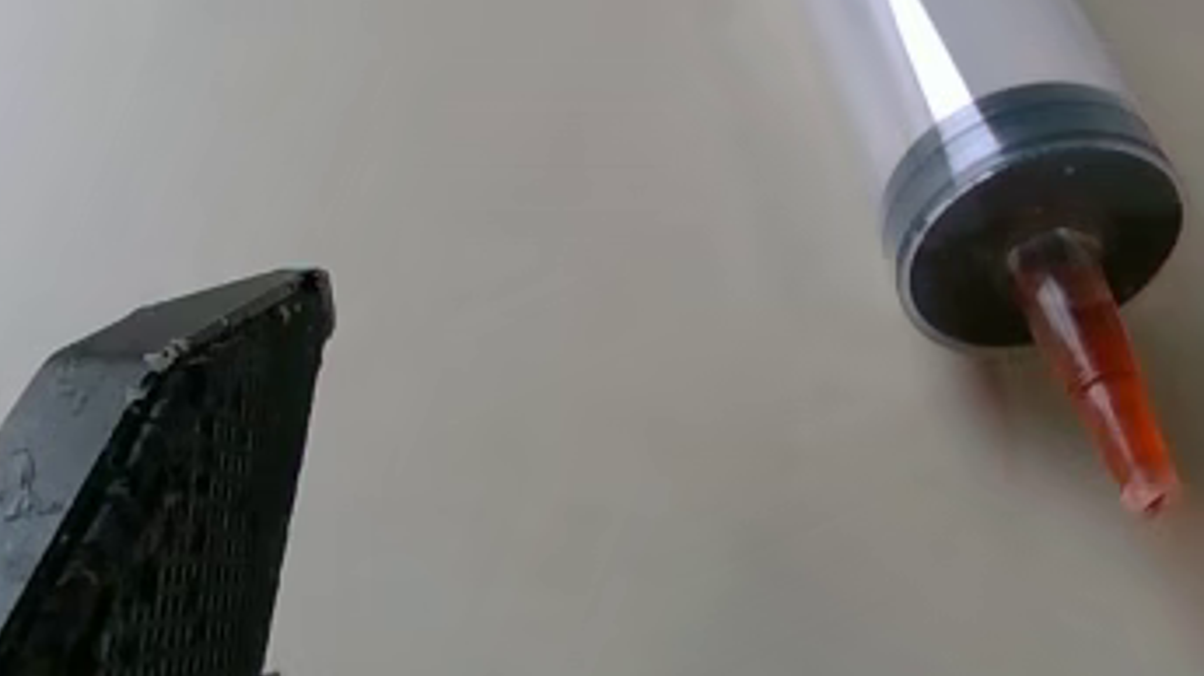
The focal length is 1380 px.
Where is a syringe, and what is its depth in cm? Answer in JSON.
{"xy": [1034, 211], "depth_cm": 16.5}
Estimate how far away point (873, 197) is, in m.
0.186
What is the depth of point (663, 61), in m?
0.215
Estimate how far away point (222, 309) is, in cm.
8.5
